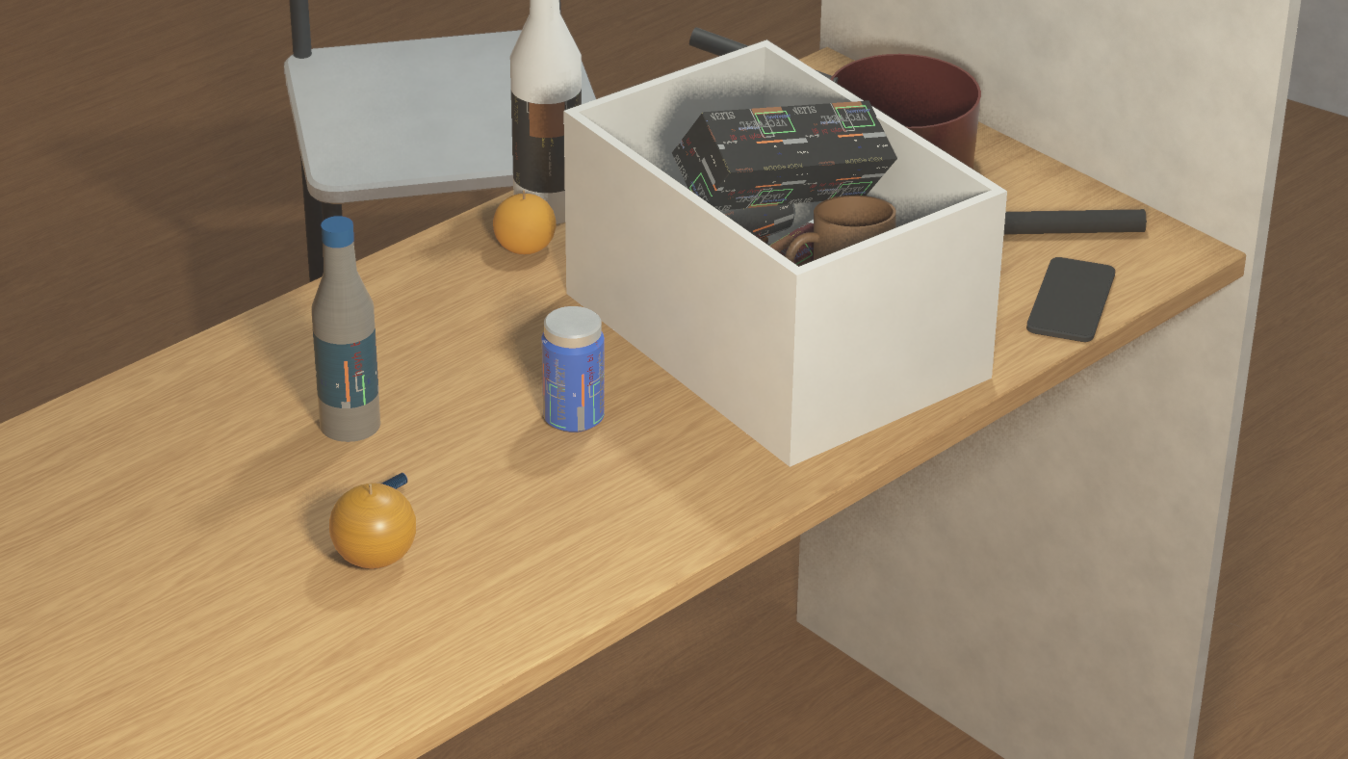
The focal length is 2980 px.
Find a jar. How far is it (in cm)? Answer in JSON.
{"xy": [573, 369], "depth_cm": 288.6}
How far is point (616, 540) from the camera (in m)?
2.79
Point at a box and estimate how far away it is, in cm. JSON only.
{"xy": [784, 154], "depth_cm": 292.3}
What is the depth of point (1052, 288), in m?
3.14
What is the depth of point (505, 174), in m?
4.21
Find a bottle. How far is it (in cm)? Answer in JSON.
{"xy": [345, 341], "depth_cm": 285.4}
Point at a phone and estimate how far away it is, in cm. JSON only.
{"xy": [1071, 300], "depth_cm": 312.6}
